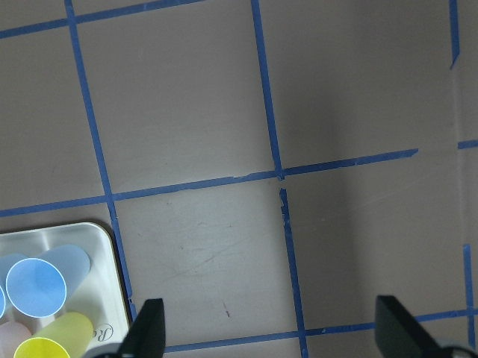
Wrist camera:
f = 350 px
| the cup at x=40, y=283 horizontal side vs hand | left |
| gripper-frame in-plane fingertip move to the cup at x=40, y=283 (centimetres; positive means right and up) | -28.8, -11.8 |
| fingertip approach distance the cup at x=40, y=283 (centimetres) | 29.7 |
